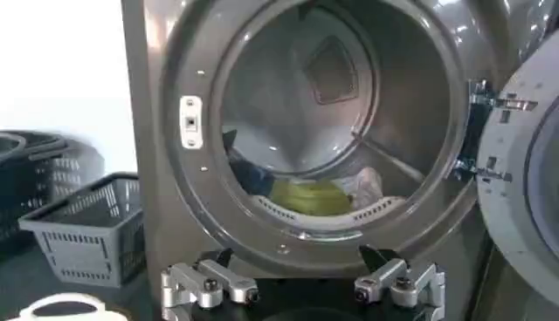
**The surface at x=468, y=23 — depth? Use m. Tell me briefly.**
Estimated at 0.243 meters.

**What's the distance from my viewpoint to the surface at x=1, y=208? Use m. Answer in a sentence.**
The depth is 0.531 meters.

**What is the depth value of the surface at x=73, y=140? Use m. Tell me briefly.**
About 0.635 meters from the camera.

